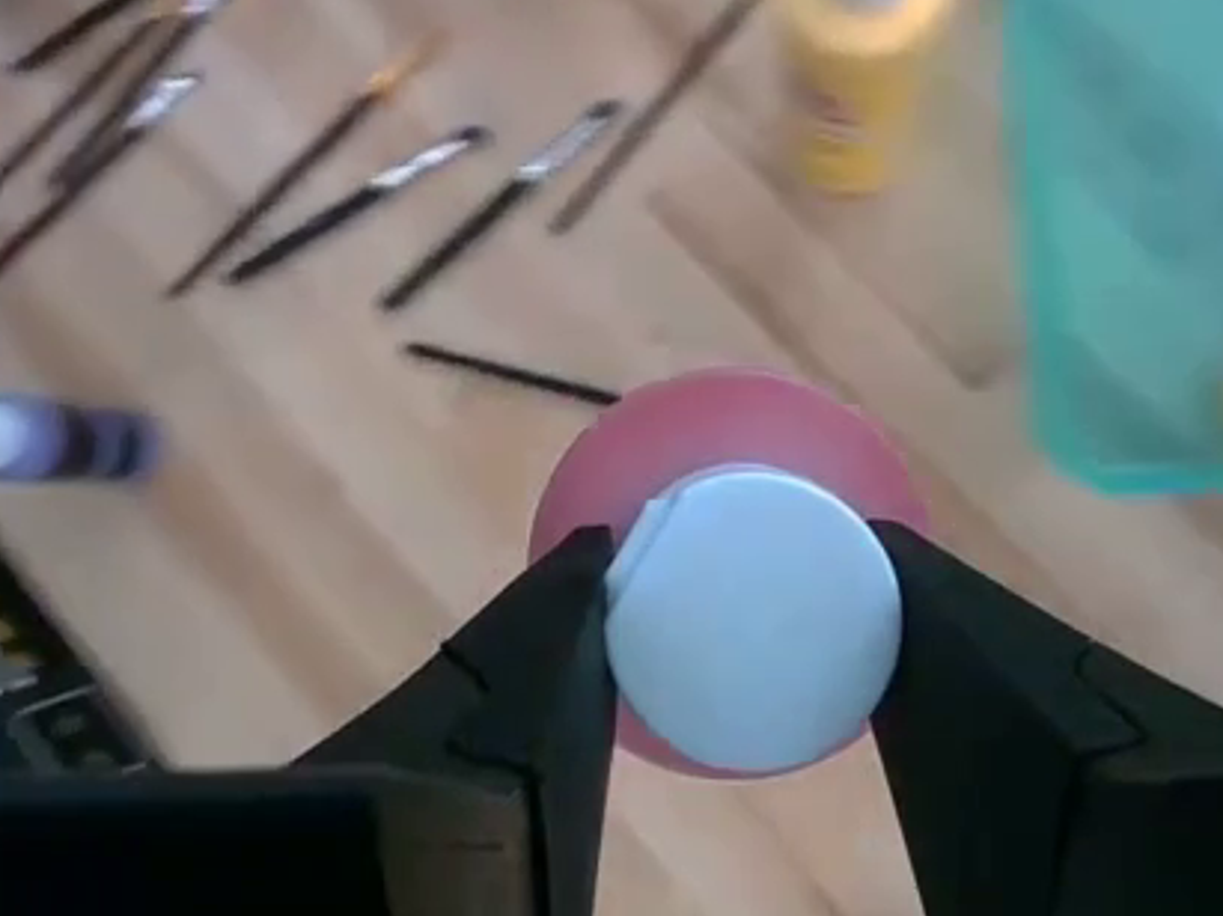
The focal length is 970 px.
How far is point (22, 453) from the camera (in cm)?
35.5
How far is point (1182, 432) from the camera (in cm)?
37.7
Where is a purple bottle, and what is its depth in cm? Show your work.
Position in the image: (4, 435)
Edge pixels: (31, 397), (31, 480)
Size in the image = 480 − 397 = 83 px
True size ≈ 3.1 cm
Distance from the camera = focal length × true size ÷ size in the image = 970 × 3.1 ÷ 83 = 36.2 cm
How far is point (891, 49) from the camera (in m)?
0.268
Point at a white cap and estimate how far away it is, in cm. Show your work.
Position in the image: (751, 629)
Edge pixels: (754, 468), (754, 771)
Size in the image = 771 − 468 = 303 px
True size ≈ 2.8 cm
Distance from the camera = focal length × true size ÷ size in the image = 970 × 2.8 ÷ 303 = 9.0 cm
